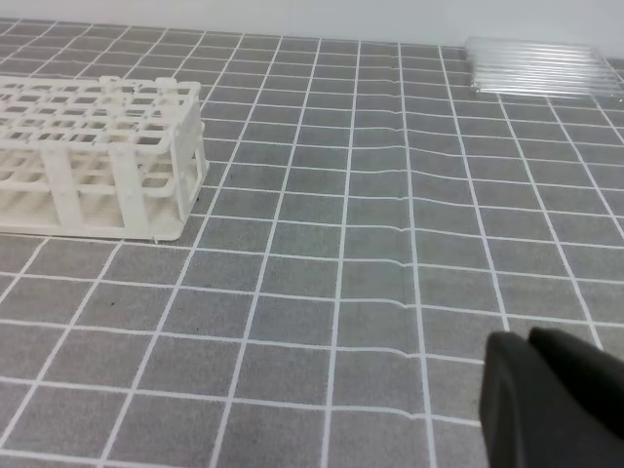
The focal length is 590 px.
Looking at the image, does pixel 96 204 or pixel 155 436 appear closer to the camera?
pixel 155 436

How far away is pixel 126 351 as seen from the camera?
0.303 metres

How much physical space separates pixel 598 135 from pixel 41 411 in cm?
48.0

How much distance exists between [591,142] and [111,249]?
1.301ft

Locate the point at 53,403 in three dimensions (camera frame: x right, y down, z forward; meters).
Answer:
(-0.115, 0.071, 0.277)

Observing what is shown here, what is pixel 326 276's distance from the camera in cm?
35.3

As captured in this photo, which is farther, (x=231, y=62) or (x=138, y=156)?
(x=231, y=62)

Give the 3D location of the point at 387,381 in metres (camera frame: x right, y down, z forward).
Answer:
(0.042, 0.064, 0.290)

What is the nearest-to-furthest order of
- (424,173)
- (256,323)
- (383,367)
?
(383,367), (256,323), (424,173)

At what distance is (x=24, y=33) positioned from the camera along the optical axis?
68.7 centimetres

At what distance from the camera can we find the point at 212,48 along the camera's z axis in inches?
26.17

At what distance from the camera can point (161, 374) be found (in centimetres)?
29.1

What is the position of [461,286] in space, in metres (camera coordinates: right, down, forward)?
(0.094, 0.021, 0.349)

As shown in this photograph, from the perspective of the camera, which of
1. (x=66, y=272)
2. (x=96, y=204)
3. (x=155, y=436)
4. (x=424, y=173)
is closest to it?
(x=155, y=436)

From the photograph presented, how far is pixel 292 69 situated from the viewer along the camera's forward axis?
622mm

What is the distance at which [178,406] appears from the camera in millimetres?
277

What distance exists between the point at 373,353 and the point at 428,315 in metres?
0.045

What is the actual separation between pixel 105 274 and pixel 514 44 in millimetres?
541

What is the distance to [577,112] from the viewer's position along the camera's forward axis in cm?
55.3

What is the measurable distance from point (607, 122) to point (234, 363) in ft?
1.405

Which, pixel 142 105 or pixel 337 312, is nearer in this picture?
pixel 337 312

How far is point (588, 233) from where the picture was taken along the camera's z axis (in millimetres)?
396

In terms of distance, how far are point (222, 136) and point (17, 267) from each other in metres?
0.203
